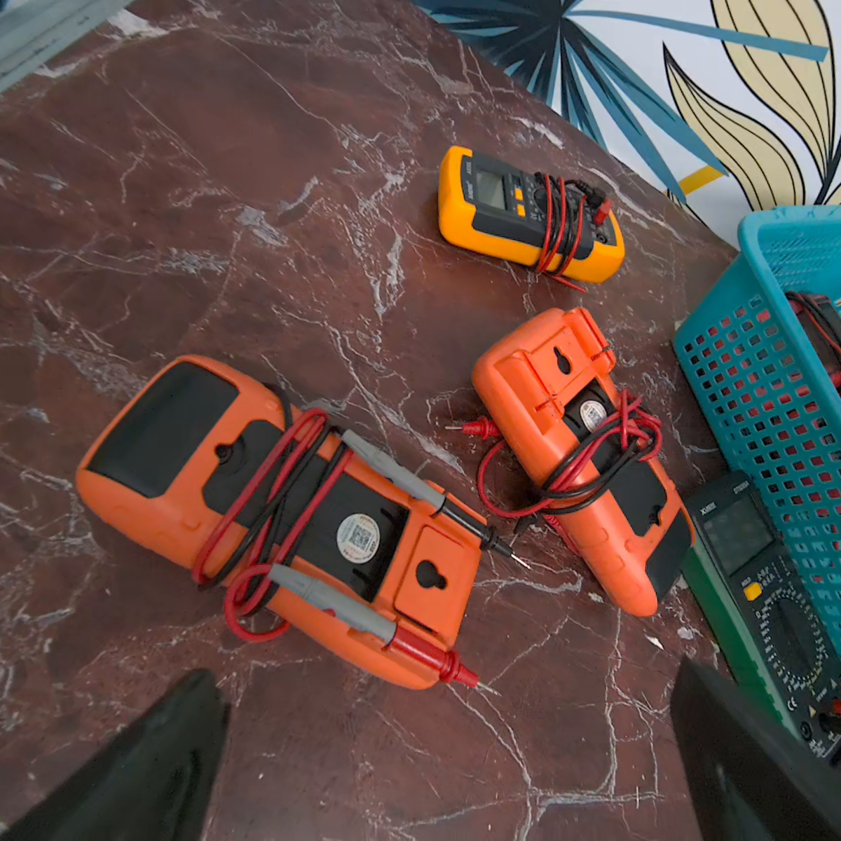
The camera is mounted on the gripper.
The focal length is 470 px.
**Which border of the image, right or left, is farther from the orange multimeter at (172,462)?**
right

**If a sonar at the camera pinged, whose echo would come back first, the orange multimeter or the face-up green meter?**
the orange multimeter

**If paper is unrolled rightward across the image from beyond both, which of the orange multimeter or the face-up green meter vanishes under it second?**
the face-up green meter

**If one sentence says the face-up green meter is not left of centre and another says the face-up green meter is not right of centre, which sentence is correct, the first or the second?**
the first

